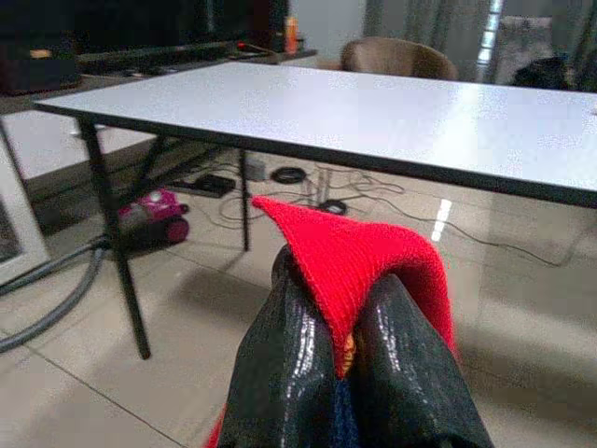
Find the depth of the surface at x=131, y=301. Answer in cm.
The surface at x=131, y=301 sits about 88.2cm away.
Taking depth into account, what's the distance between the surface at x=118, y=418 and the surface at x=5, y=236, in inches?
approx 27.4in
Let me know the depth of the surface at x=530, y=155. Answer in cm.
50.6cm.
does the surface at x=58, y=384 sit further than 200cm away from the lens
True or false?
false
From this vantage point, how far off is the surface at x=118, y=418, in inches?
32.8in.
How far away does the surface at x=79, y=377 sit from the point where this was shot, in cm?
Close to 91.9cm.
